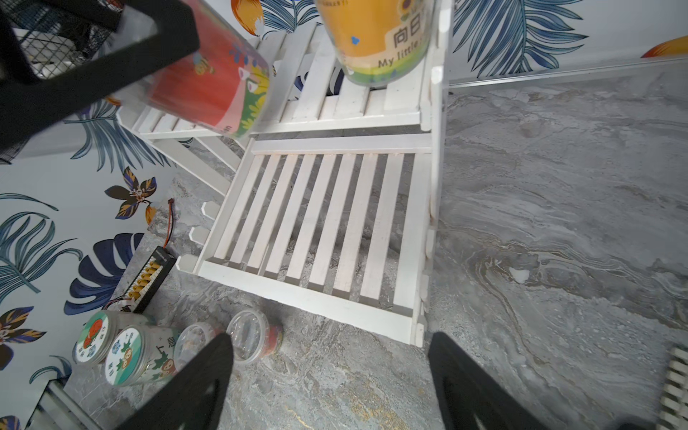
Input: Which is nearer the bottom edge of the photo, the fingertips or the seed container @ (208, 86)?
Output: the fingertips
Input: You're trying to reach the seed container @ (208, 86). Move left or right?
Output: left
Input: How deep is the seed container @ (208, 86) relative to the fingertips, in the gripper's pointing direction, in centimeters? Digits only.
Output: 7.4
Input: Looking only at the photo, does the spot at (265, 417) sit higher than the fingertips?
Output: no
